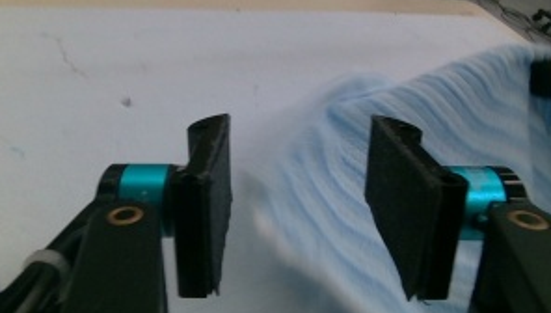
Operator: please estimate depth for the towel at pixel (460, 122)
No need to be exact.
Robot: 0.24m, roughly.
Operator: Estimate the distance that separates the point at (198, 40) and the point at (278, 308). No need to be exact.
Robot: Around 0.19m, point to point.
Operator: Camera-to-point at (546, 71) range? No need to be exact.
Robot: The point at (546, 71) sits about 0.25m away.
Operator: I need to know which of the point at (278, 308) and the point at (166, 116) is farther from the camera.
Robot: The point at (166, 116) is more distant.
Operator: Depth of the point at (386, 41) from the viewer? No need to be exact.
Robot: Its depth is about 0.38m.
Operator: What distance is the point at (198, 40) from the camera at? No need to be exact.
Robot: 0.27m or so.
